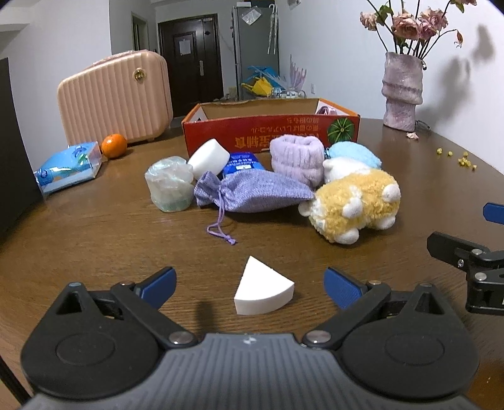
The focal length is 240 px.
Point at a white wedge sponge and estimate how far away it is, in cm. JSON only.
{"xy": [263, 292], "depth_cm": 15.5}
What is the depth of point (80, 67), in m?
1.823
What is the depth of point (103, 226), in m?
0.258
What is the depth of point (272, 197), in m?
0.222
